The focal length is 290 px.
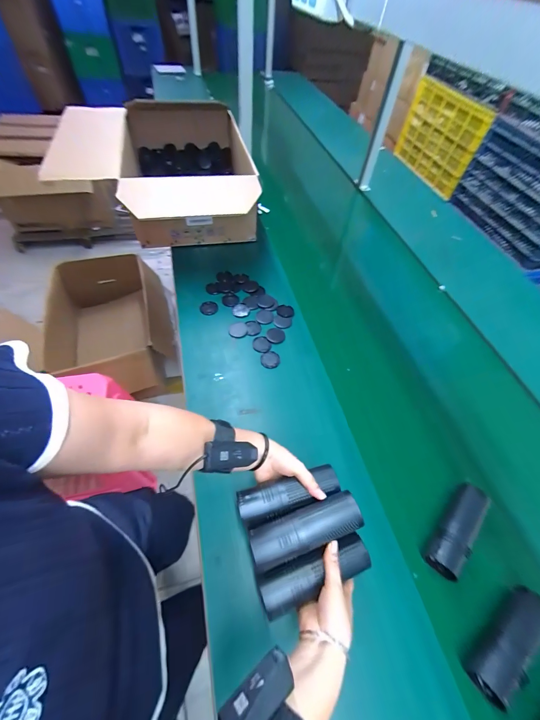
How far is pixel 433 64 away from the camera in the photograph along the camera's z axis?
175.0 centimetres

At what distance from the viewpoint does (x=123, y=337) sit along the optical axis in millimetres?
1644

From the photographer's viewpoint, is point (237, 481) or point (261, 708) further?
point (237, 481)

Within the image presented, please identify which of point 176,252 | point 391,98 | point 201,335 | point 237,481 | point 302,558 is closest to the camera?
point 302,558

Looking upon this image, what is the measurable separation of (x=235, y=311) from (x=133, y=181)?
456 millimetres

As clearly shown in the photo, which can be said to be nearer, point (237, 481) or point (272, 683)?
point (272, 683)

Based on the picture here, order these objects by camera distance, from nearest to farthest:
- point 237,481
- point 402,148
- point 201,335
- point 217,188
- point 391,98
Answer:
point 237,481, point 201,335, point 217,188, point 391,98, point 402,148

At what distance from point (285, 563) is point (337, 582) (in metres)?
0.07

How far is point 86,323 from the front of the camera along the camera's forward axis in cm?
157.0

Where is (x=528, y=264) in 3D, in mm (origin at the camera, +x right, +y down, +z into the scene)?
(1250, -464, 1393)

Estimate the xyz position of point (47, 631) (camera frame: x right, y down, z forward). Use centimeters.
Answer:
(-13.7, 16.7, 17.7)

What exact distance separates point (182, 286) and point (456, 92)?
2079 millimetres

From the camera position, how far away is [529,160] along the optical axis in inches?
53.01

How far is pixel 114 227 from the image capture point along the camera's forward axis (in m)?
2.04

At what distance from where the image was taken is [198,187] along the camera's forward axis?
841mm

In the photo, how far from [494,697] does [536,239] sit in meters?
1.71

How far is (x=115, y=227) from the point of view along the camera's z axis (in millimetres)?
2033

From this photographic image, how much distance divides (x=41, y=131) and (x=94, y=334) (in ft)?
5.08

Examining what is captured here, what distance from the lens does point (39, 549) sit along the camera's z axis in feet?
0.62

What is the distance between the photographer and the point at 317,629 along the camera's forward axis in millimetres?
340

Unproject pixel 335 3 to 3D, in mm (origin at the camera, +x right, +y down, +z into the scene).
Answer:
(100, -541, 436)

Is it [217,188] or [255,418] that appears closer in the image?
[255,418]

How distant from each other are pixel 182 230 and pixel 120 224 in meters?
1.45
